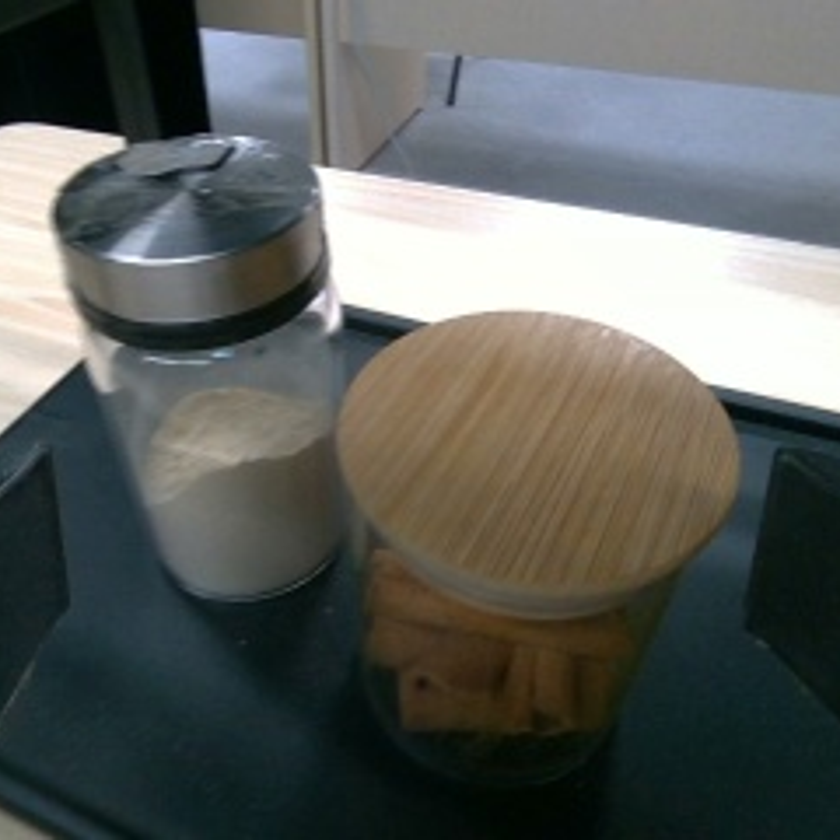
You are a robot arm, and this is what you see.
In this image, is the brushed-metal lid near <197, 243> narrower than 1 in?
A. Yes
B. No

B

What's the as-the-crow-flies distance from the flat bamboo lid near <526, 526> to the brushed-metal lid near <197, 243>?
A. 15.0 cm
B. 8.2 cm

B

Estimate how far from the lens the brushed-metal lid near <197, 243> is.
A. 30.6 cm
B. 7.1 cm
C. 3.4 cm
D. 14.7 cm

D

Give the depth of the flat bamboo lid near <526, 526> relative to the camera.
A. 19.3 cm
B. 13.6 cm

B

